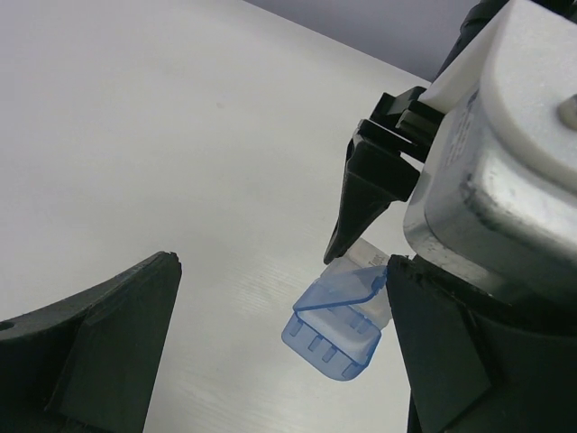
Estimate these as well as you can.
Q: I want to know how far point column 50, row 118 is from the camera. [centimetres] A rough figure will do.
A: 42
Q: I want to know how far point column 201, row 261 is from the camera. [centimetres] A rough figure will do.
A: 38
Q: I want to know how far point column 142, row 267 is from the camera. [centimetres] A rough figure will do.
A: 12
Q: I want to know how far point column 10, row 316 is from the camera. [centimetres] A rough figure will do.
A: 31
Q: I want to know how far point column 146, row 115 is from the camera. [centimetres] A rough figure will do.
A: 45
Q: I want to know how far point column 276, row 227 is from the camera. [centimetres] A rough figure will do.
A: 43
